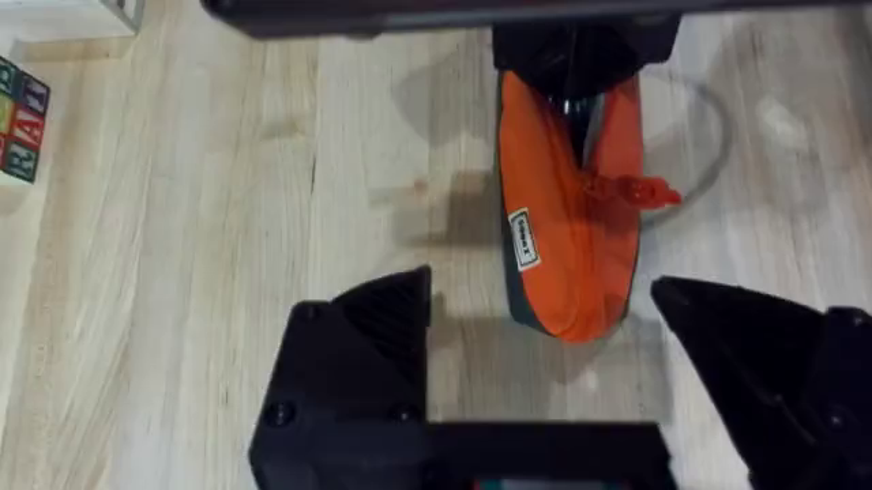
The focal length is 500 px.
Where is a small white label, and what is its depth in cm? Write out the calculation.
Location: (527, 257)
Opposite edges: (516, 211), (530, 266)
Apparent size = sqrt((530 - 516)**2 + (266 - 211)**2) = 57 px
True size ~ 3.6 cm
Distance from the camera = focal length * true size / apparent size = 500 * 3.6 / 57 = 31.6 cm
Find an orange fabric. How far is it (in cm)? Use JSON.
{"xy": [582, 225], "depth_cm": 26.1}
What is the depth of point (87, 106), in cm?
42.7
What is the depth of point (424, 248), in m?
0.36
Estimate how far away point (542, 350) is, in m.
0.34
